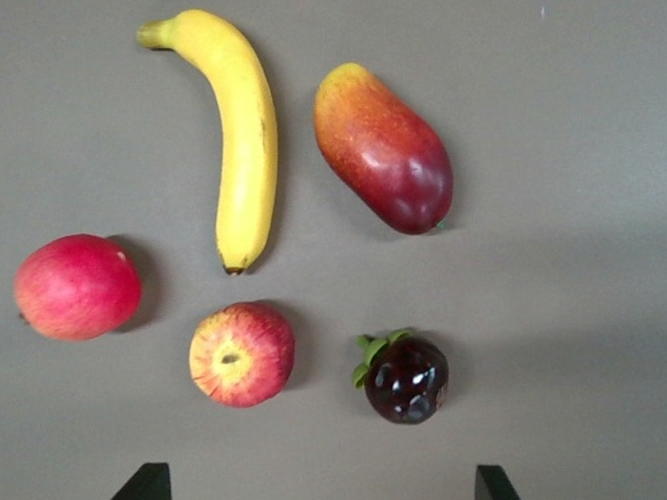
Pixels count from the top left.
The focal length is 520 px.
(1) What is the forward (approach-axis) distance from the jaw tips to the banana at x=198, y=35? In m, please. Round it.
Solution: About 0.21 meters.
(2) Distance the end effector must still advance to draw level with the apple at x=242, y=344? In m, please. Round it.
Solution: It's 0.18 meters.
(3) Find: distance between gripper tips and the dark maroon fruit. In m, please. Round it.
Solution: Distance is 0.18 meters.
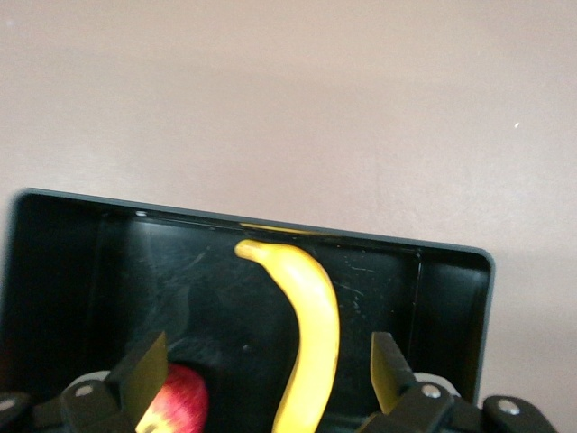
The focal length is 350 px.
(4) What is the forward (approach-axis) distance from the jaw tips to the apple? In m, please. Round it.
Solution: About 0.09 meters.
(5) Distance the end effector must still advance to draw level with the banana? In m, please. Round it.
Solution: It's 0.13 meters.
